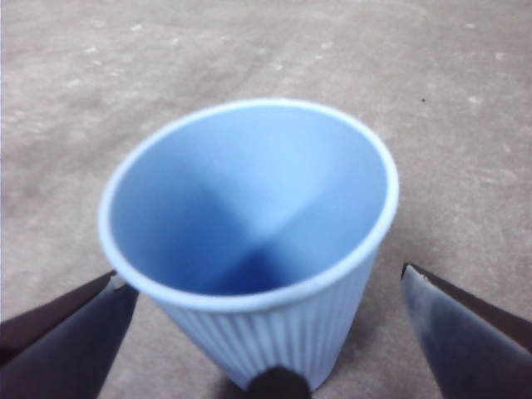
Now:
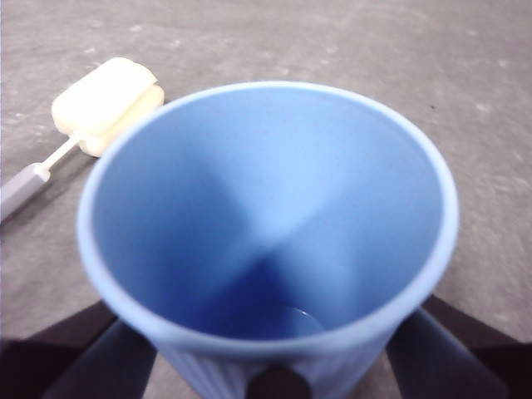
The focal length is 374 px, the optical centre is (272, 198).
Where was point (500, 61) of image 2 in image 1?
[497, 54]
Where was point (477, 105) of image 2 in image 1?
[469, 98]
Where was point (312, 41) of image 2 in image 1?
[307, 37]
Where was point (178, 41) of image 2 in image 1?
[176, 40]
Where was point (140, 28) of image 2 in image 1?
[141, 27]
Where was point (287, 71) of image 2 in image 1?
[280, 66]
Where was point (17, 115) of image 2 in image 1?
[17, 113]
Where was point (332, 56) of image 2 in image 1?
[326, 52]
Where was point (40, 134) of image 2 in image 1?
[38, 131]
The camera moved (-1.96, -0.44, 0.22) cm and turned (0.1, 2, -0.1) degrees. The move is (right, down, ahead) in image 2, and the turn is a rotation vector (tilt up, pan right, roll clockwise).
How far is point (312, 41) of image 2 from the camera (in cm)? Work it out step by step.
Same point in image 1: (307, 37)
Lens distortion: small
With the camera's turn undone = (307, 37) rotated by (-0.1, -2, 0.1) degrees = (294, 38)
Parallax in x = 294 − 312 = -18 px
Pixels from centre = 294 − 272 = 22 px
Depth = (focal length × move right − pixels from centre × move ahead) ÷ parallax = (374 × (-1.96) − 22 × 0.22) ÷ (-18) = (-733.04 − 4.84) ÷ (-18) = -737.88 ÷ (-18) = 41.0 cm
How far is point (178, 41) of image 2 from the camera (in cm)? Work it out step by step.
Same point in image 1: (176, 40)
Lens distortion: small
With the camera's turn undone = (176, 40) rotated by (-0.1, -2, 0.1) degrees = (162, 39)
Parallax in x = 162 − 178 = -16 px
Pixels from centre = 162 − 272 = -110 px
Depth = (focal length × move right − pixels from centre × move ahead) ÷ parallax = (374 × (-1.96) − (-110) × 0.22) ÷ (-16) = (-733.04 − (-24.2)) ÷ (-16) = -708.84 ÷ (-16) = 44.3 cm
